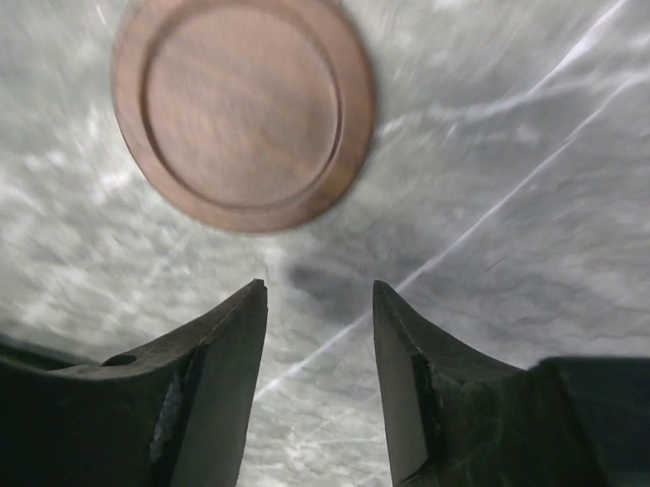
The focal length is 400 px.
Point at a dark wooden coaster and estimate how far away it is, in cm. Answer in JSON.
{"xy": [245, 96], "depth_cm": 13.2}
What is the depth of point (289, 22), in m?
0.123
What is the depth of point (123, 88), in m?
0.137
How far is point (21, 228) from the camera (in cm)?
16.8
